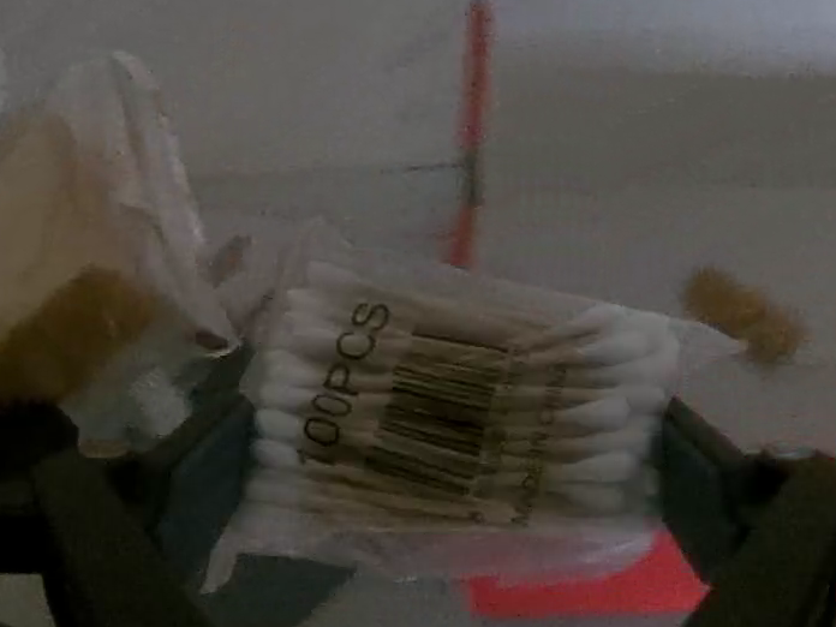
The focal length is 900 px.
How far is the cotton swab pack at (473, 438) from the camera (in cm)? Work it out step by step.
Actual size ≈ 4.8 cm
Edges: (440, 576), (512, 284)
Apparent size = sqrt((512 - 440)^2 + (576 - 284)^2) = 301 px
Depth = focal length * actual size / apparent size = 900 * 4.8 / 301 = 14.4 cm
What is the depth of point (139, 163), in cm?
19.5
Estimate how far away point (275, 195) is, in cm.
44.1
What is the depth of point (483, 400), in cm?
13.4
